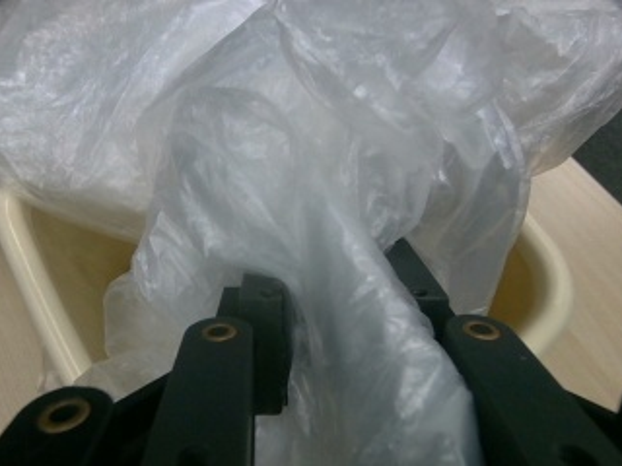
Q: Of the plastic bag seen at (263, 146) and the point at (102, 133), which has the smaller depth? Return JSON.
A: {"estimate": "plastic bag seen at (263, 146)"}
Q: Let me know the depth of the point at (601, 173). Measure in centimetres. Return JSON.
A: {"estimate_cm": 121.1}
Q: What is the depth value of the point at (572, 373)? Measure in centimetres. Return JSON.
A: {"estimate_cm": 29.4}
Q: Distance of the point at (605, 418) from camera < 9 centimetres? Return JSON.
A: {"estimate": true}
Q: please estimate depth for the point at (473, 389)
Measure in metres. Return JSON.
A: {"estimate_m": 0.064}
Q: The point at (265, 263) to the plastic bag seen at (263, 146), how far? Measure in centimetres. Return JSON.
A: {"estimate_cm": 2.6}
